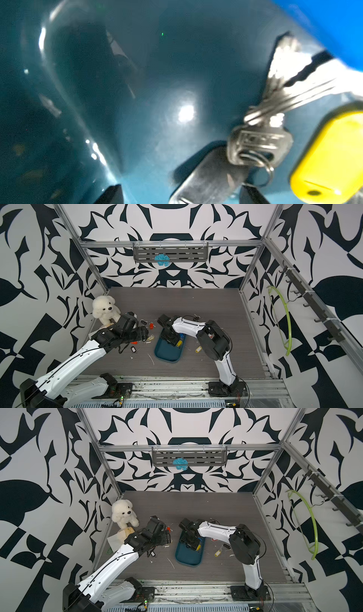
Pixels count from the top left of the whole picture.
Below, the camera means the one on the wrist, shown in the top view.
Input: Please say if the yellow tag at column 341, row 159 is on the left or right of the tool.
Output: right
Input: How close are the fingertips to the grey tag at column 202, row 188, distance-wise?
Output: 0.3 inches
